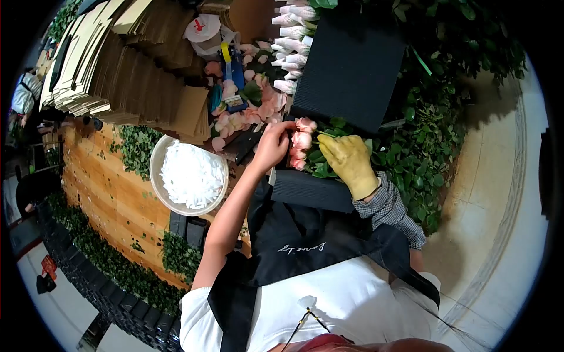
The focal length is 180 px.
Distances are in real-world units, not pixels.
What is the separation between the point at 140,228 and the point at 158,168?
0.996 meters

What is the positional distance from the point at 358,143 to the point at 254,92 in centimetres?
31.7

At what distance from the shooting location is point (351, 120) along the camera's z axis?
366 millimetres

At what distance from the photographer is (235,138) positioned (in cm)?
54.2

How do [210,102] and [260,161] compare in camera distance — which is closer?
[260,161]

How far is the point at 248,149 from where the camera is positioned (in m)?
0.542

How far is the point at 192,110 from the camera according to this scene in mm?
460

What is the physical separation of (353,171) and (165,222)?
1784 millimetres

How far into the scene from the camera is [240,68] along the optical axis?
477mm

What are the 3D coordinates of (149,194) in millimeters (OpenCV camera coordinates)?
(-1302, 200, 1479)

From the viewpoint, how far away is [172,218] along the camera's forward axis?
134.5 centimetres

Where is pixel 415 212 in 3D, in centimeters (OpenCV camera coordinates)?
(49.8, 13.9, 50.7)

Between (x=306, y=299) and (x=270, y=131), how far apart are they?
0.358 meters

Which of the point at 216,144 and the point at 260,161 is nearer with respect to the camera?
the point at 260,161

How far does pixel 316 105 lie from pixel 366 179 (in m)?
0.185

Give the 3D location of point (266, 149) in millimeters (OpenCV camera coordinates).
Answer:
(-27, -59, 421)

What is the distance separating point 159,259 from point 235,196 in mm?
1868

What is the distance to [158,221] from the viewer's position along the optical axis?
149.4cm

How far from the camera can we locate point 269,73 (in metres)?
0.498

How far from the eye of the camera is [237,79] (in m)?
0.479
